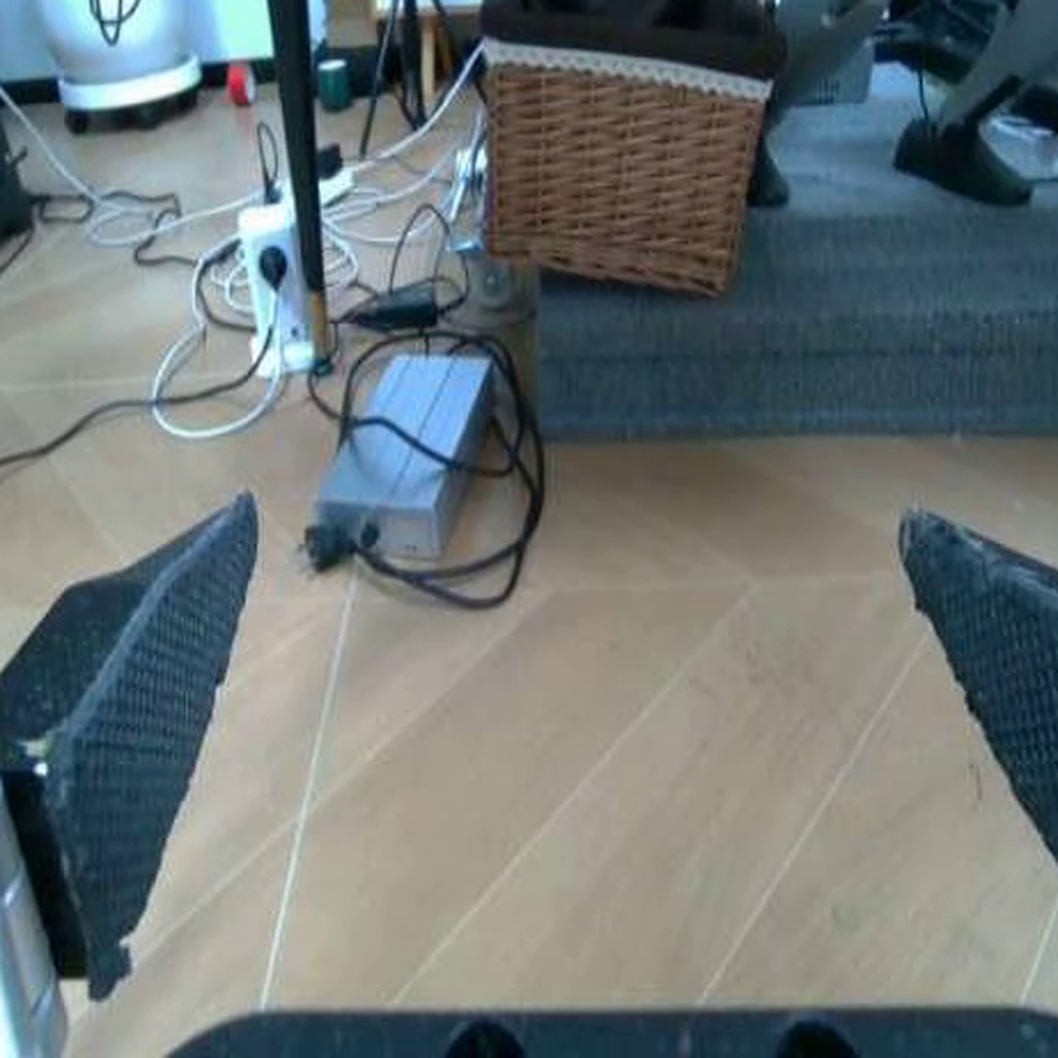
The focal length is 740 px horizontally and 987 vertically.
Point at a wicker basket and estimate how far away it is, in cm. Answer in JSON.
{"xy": [620, 157], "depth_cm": 81.6}
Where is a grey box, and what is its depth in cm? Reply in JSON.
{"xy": [391, 489], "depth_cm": 78.1}
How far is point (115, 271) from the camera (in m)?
1.390
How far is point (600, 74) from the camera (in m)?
0.777
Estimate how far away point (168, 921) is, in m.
0.530
